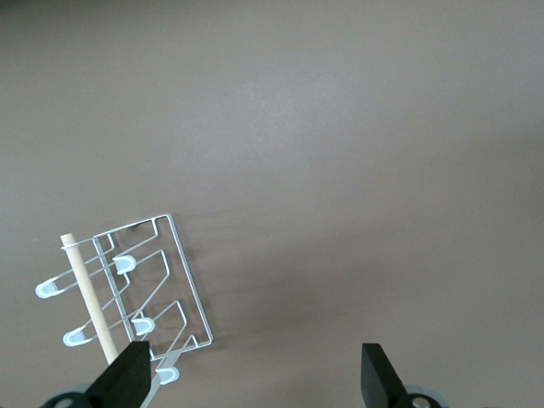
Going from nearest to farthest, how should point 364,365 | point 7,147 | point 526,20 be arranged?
point 364,365 < point 526,20 < point 7,147

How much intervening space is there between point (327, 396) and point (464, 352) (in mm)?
235

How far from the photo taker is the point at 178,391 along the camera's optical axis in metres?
0.599

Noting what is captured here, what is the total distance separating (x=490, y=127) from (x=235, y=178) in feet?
1.280

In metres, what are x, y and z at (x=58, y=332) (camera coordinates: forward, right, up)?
(0.598, -0.359, -0.217)

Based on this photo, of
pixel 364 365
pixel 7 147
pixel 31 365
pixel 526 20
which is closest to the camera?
pixel 364 365

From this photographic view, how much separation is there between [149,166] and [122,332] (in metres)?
0.279

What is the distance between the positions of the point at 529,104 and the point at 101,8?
25.55 inches

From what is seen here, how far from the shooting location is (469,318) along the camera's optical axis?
21.92 inches

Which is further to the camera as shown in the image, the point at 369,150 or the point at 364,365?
the point at 369,150

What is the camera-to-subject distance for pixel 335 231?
55.6 centimetres

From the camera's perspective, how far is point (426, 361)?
22.37 inches

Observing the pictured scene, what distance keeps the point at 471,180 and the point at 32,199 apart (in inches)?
27.11

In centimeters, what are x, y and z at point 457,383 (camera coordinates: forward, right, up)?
(56.9, 30.6, -29.6)

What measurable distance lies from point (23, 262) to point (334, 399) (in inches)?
22.11

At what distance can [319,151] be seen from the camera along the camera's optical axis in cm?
54.4

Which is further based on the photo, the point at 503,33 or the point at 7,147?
the point at 7,147

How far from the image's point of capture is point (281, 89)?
538 mm

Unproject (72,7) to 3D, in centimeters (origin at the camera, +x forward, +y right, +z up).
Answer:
(54.2, -29.6, 29.1)

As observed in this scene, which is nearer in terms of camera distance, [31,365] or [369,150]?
[369,150]

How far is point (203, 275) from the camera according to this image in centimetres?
57.5

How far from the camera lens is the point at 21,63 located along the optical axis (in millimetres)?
554

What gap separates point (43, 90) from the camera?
0.557 metres
